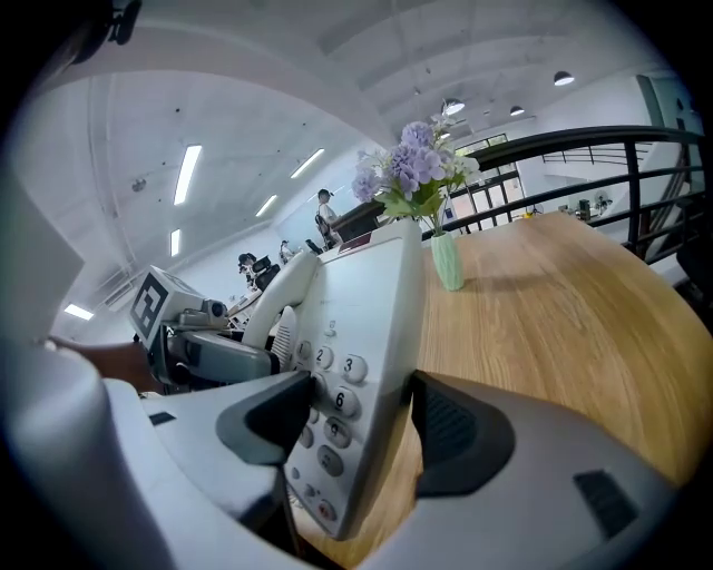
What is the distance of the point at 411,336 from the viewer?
0.083 m

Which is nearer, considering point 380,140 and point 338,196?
point 380,140

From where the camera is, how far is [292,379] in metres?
0.078

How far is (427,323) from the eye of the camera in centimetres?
30.7

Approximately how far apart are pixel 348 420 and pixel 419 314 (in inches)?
2.66

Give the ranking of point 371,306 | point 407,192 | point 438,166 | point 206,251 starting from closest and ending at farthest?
point 371,306 → point 438,166 → point 407,192 → point 206,251

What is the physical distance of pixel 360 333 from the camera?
3.41 inches

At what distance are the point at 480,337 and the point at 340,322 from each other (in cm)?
23.9

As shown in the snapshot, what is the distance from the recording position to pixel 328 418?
0.262 ft

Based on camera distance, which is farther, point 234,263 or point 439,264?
point 234,263

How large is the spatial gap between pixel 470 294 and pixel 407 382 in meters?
0.305

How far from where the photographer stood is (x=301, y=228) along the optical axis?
5.289 metres

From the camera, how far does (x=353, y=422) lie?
0.233 feet

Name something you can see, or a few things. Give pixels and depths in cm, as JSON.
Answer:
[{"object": "numbered keys", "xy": [354, 369], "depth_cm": 7.9}]

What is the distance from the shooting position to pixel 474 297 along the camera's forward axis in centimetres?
29.3

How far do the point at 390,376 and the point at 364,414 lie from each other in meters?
0.023

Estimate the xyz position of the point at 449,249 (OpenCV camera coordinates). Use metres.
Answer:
(0.173, -0.074, 0.296)

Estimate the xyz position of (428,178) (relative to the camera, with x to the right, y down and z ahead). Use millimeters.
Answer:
(94, -150, 196)
